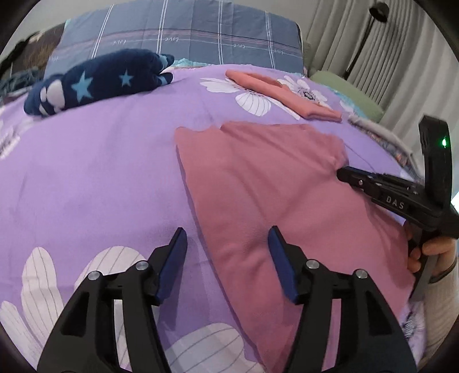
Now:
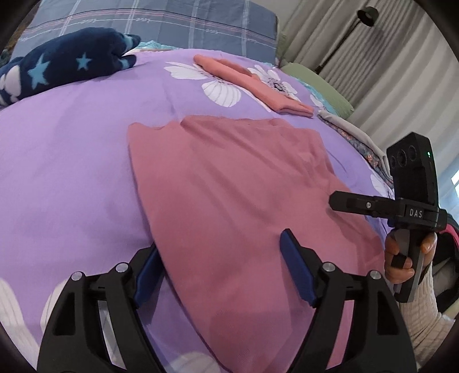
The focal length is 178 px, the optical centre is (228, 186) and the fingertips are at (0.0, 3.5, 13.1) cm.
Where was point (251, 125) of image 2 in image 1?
[282, 129]
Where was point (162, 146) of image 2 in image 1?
[206, 145]
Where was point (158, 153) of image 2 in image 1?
[203, 150]
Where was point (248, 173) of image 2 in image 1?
[279, 167]
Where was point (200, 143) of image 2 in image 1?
[237, 144]
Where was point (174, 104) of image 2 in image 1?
[212, 114]
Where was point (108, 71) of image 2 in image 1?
[149, 87]
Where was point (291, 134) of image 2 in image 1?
[317, 137]
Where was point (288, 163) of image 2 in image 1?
[314, 160]
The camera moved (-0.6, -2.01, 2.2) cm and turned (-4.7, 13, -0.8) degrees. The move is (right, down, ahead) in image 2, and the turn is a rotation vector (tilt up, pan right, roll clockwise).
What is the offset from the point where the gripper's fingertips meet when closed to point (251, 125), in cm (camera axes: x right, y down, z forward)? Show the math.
Same point in image 1: (282, 129)
Lens distortion: too large to triangulate
Depth by eye ≈ 19.0 cm
Right of the camera ≈ 2.6 cm
Down from the camera ≈ -6.9 cm
Offset = (right, down, depth) - fingertips = (2.6, -6.9, 19.0) - (0.0, 3.5, 13.1) = (2.6, -10.4, 5.9) cm
Between the fingers? no
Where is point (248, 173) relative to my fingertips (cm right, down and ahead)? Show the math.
Same point in image 1: (279, 167)
Lens distortion: small
With the camera's turn undone = (279, 167) rotated by (4.7, -13, 0.8) degrees = (238, 153)
Parallax in y = 153 - 173 = -20 px
Pixels from centre = 153 - 186 = -33 px
Depth = (focal length × move down - pixels from centre × move ahead) / parallax = (178 × (-2.01) - (-33) × 2.2) / (-20) = (-357.78 - (-72.6)) / (-20) = -285.18 / (-20) = 14.3 cm
Right of the camera = (x - centre x) × depth / focal length = (248 - 228) × 14.3 / 178 = 1.6 cm
Down from the camera = (y - centre y) × depth / focal length = (173 - 186) × 14.3 / 178 = -1.0 cm
Offset = (right, down, depth) - fingertips = (1.6, -1.0, 14.3) - (0.0, 3.5, 13.1) = (1.6, -4.5, 1.2) cm
Between the fingers? no
